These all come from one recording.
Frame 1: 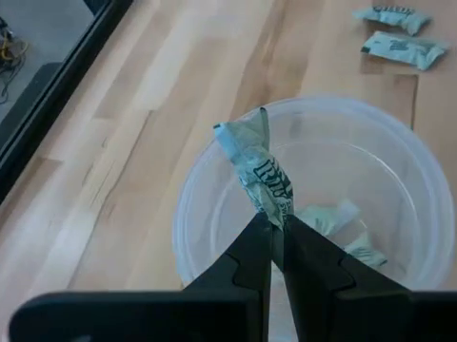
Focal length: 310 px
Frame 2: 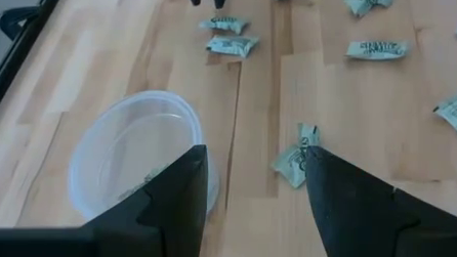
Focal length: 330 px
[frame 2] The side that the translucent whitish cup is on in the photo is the left.
